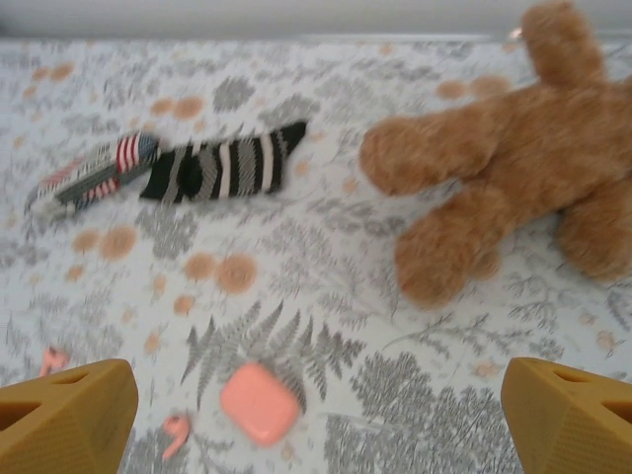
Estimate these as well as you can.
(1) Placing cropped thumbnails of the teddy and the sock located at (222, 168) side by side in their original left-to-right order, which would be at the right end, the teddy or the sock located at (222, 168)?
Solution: the teddy
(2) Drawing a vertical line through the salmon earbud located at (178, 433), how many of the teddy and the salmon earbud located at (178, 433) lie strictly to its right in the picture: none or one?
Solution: one
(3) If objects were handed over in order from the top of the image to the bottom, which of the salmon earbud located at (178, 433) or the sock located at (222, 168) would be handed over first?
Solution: the sock
